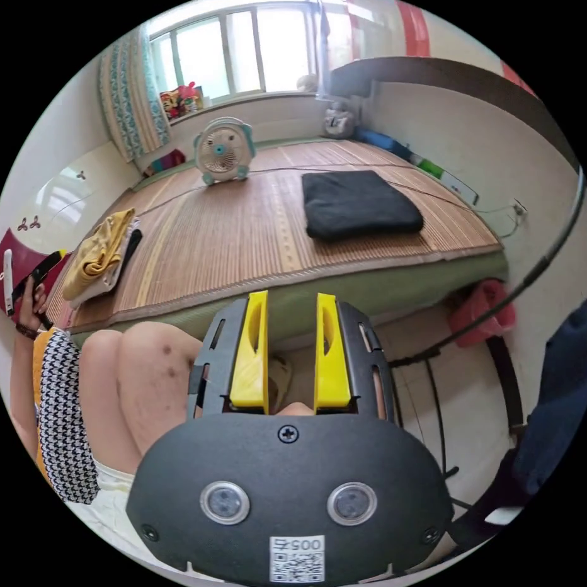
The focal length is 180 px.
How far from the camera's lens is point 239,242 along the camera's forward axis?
595 mm

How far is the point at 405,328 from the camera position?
1098 mm

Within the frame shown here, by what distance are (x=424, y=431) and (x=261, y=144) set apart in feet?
9.865

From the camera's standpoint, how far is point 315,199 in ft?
2.038

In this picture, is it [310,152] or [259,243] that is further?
[310,152]

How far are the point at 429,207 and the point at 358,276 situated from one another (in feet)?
2.106

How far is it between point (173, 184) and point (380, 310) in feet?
5.955

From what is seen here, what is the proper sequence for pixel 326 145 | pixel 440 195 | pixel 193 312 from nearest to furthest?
pixel 193 312 < pixel 440 195 < pixel 326 145

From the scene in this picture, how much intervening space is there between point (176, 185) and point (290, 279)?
1474 millimetres

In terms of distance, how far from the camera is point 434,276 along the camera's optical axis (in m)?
0.523

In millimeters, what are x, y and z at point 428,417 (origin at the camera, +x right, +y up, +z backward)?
(847, -763, -731)

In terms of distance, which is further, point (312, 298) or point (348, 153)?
point (348, 153)

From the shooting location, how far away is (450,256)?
1.682 ft

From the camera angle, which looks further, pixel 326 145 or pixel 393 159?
pixel 326 145

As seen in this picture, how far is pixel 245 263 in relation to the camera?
0.536 meters

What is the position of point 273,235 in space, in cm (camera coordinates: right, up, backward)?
(-6.9, 20.2, -59.8)

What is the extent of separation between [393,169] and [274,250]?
3.745ft

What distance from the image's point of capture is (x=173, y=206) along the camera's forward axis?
0.871 metres

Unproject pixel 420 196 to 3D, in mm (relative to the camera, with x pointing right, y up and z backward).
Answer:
(673, 524, -718)

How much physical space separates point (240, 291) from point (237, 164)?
34.87 inches

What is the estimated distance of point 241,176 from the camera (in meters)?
0.915

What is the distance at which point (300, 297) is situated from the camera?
1.603 feet

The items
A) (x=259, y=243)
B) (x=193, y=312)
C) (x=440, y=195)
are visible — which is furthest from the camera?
(x=440, y=195)
